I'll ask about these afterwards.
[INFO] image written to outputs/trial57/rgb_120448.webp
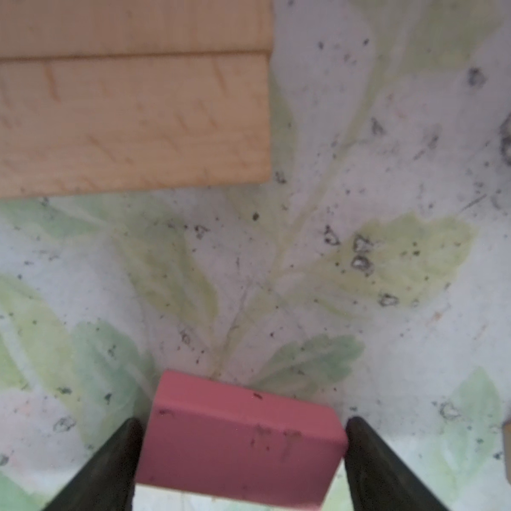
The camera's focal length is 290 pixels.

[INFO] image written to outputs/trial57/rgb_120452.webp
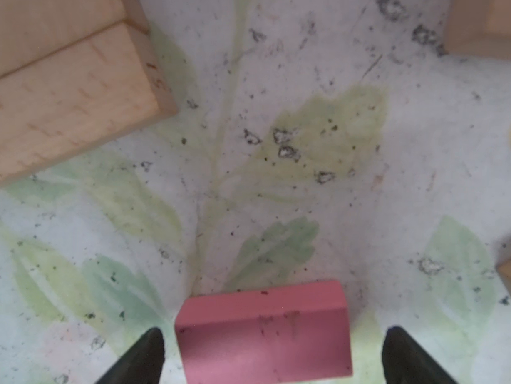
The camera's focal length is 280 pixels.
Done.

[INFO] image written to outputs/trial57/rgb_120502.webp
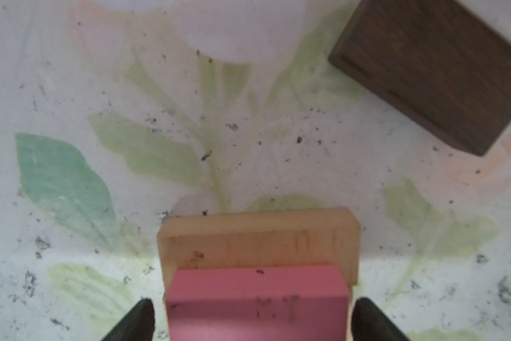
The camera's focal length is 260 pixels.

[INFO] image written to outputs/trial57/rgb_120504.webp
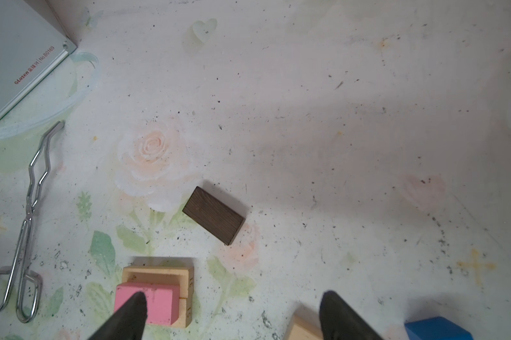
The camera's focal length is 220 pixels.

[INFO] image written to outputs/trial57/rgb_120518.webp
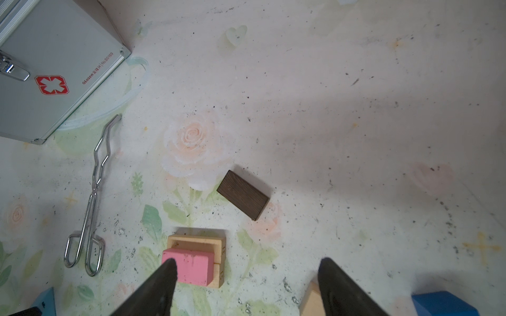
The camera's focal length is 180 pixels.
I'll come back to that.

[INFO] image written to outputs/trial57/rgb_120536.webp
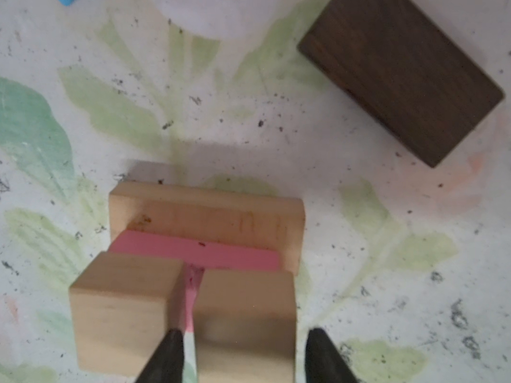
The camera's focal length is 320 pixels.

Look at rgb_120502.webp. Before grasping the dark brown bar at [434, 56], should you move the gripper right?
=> yes
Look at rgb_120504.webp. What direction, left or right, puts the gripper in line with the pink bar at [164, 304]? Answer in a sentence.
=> The pink bar at [164, 304] lies to the gripper's left.
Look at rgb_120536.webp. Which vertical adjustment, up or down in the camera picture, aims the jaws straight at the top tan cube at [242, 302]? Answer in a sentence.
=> To be aimed dead at the top tan cube at [242, 302], I should move in my camera view up.
